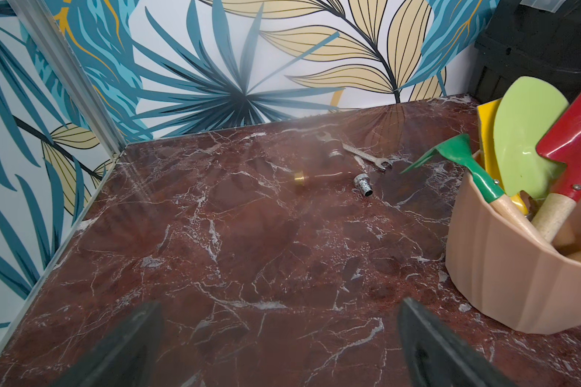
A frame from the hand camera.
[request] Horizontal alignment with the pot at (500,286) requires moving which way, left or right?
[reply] right
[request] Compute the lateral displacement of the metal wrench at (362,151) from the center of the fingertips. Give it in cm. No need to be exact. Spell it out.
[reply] right fifteen centimetres
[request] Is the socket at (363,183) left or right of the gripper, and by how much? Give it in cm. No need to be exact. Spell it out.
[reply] right thirteen centimetres
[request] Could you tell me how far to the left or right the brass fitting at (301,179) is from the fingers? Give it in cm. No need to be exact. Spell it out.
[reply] right three centimetres
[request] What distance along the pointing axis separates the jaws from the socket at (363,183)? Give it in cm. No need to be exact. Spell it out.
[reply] twenty-six centimetres
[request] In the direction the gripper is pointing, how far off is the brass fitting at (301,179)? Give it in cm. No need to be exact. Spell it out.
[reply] twenty-seven centimetres
